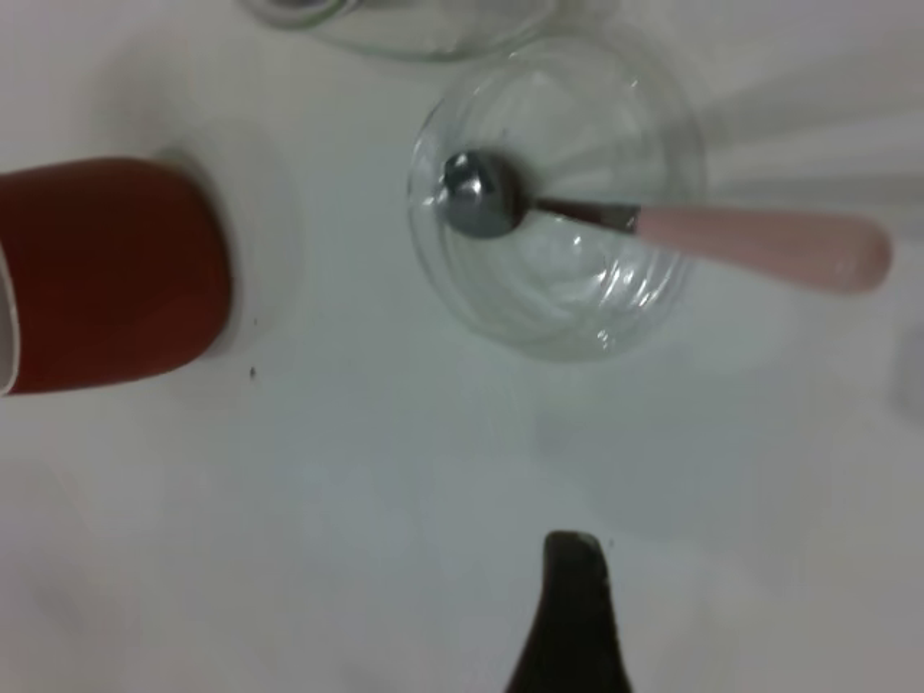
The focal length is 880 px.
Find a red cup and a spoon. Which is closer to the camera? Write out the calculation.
Red cup: pixel (117, 277), depth ~ 33.0 cm
Spoon: pixel (839, 253), depth ~ 19.9 cm
Comparison: 19.9 < 33.0
Closer: spoon
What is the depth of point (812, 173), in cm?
19.9
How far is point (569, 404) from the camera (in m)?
0.263
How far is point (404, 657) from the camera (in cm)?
34.9
